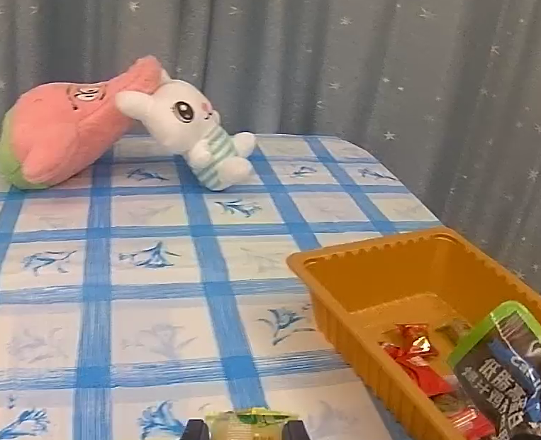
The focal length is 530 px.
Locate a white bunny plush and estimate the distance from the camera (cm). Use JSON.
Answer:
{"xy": [192, 128], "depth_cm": 65.2}

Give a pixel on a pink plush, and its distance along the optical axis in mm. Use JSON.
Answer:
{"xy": [64, 128], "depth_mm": 619}

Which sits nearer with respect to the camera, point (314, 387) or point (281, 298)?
point (314, 387)

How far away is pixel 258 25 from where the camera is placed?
0.857 meters

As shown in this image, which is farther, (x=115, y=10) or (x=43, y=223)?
(x=115, y=10)

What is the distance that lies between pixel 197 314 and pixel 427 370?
21.4cm

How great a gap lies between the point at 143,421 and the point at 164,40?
0.632 meters

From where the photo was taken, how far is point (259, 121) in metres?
0.937

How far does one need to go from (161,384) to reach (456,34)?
34.31 inches

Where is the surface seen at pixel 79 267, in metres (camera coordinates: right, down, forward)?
(-0.196, 0.045, 0.517)

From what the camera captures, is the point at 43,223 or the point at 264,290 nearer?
the point at 264,290

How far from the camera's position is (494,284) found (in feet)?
1.639

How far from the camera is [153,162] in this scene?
0.777 meters

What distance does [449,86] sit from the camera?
1011 millimetres

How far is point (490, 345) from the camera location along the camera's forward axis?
0.190m

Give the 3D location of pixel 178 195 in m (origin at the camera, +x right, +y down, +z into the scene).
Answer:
(-0.120, -0.033, 0.687)

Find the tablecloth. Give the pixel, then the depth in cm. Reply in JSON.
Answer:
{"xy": [93, 309], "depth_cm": 46.9}

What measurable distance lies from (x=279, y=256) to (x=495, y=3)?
820mm

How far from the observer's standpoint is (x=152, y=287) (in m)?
0.509

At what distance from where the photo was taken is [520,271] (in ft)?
4.254
